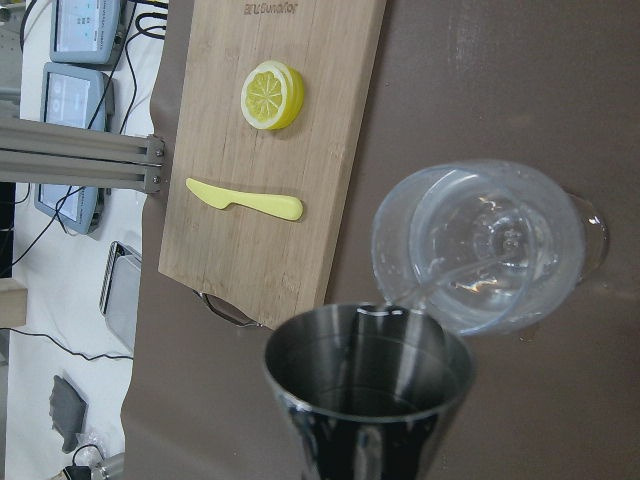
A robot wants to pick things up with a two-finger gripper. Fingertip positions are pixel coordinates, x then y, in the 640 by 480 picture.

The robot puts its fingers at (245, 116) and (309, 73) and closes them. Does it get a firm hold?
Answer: Yes

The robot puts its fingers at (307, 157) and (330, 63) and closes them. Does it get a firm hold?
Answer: No

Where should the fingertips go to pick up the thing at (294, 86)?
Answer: [[265, 141], [288, 53]]

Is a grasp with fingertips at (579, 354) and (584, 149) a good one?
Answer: No

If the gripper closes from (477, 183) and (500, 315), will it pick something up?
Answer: No

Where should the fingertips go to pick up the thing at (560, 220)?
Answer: [[467, 148], [510, 352]]

